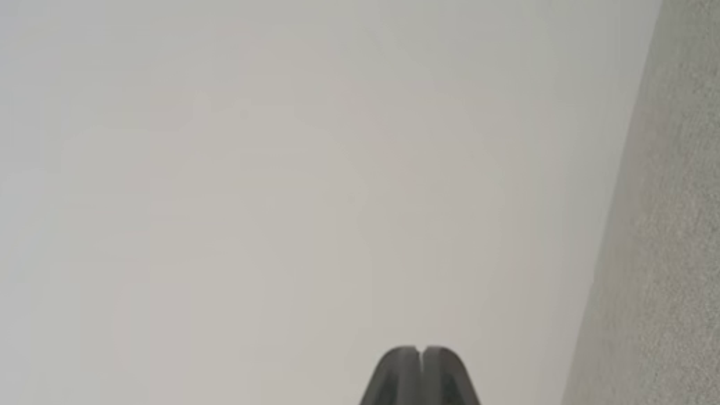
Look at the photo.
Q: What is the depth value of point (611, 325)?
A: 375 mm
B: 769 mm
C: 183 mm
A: A
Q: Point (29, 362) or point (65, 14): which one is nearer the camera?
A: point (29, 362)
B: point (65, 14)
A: B
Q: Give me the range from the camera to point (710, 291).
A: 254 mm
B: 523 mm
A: A
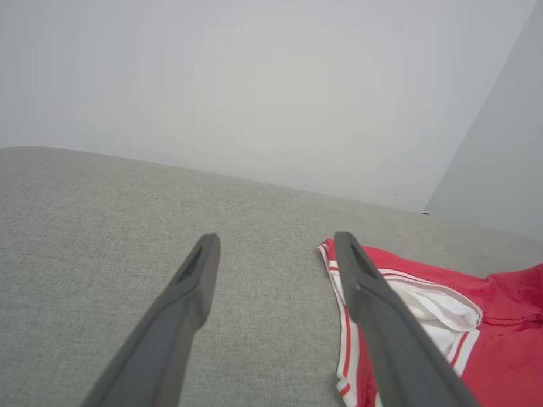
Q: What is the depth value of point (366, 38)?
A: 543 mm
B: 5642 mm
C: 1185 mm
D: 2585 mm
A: A
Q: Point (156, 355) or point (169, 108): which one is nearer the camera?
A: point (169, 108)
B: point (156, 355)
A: B
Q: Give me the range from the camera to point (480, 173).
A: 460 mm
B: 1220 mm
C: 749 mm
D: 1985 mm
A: C
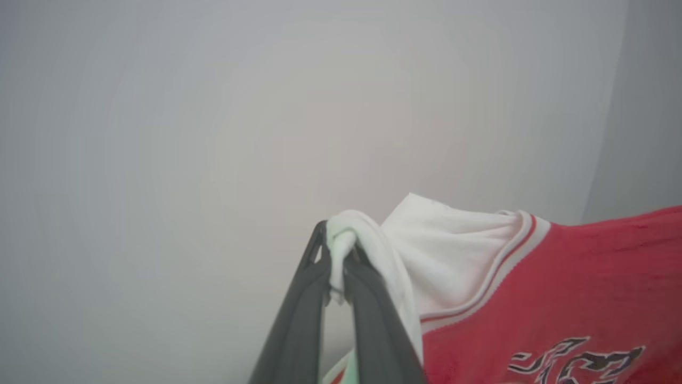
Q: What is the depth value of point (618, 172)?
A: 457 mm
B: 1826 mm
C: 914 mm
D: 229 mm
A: A
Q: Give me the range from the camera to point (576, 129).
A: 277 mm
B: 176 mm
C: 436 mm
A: C
